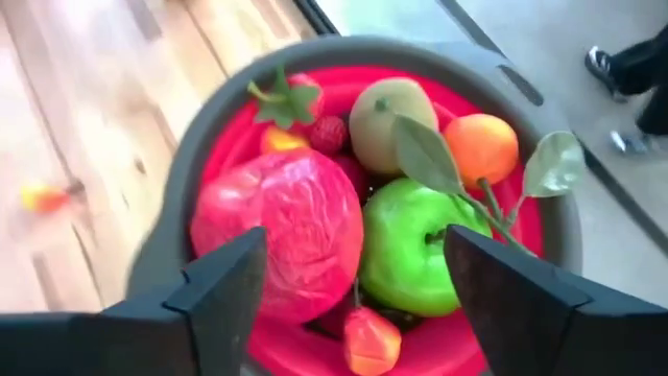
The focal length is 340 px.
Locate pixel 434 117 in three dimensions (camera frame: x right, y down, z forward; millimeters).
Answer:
(52, -35, 174)

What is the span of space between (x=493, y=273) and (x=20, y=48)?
1.909 feet

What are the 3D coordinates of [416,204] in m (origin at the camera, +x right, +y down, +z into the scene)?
(0.042, 0.009, 0.170)

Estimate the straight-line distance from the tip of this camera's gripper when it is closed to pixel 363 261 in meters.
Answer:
0.065

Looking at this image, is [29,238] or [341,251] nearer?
[341,251]

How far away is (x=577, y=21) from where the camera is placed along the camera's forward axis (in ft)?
5.587

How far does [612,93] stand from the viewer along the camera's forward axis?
1569mm

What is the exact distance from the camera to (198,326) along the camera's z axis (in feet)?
0.204

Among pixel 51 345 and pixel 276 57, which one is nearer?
pixel 51 345

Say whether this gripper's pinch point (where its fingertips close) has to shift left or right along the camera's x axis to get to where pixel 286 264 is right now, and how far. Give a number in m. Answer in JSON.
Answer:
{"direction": "left", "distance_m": 0.028}

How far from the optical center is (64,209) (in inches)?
14.14

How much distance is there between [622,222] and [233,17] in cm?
161.5

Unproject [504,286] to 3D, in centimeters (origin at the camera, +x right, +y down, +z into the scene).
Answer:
(3.9, 2.3, 7.7)

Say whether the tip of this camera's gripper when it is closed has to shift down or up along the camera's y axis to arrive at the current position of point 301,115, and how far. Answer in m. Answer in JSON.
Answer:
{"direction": "up", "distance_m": 0.055}

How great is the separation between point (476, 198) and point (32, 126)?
1.562 feet

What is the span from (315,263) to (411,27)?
1.698 metres

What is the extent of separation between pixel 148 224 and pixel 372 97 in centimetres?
29.8

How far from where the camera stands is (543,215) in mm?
179

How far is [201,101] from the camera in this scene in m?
0.418

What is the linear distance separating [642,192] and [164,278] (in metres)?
1.854

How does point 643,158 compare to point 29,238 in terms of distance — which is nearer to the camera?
point 29,238

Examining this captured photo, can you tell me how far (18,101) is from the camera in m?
0.398

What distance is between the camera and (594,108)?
1530 millimetres

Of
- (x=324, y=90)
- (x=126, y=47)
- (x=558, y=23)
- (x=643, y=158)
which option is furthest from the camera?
(x=558, y=23)

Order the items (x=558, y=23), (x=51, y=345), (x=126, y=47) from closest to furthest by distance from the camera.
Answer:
(x=51, y=345) < (x=126, y=47) < (x=558, y=23)

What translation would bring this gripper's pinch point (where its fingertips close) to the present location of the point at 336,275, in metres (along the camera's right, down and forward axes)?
(-0.009, 0.018, 0.030)

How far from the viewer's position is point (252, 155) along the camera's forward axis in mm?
198
